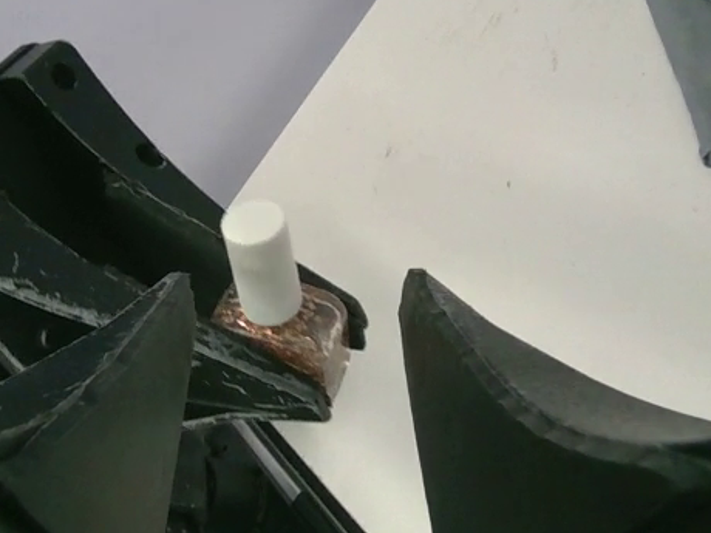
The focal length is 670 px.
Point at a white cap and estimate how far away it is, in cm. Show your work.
Pixel: (255, 229)
Opposite edges: (233, 270), (293, 255)
Span in the image = sqrt((293 - 233)^2 + (270 - 255)^2) = 62 px
Actual span ≈ 1.5 cm
Depth = focal length * actual span / span in the image = 670 * 1.5 / 62 = 16.2 cm
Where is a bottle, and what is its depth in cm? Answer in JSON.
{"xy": [291, 317], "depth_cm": 17.1}
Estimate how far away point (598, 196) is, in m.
0.473
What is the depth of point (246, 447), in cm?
55.7
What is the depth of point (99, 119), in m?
0.189
